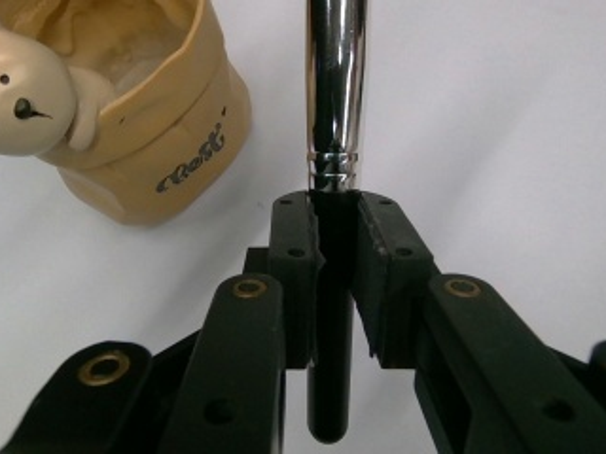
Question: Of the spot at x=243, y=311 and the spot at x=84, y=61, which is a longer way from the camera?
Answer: The spot at x=84, y=61 is further.

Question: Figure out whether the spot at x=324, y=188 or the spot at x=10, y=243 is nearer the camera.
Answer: The spot at x=324, y=188 is closest.

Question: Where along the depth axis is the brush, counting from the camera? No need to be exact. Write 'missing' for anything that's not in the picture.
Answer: About 75 millimetres from the camera.

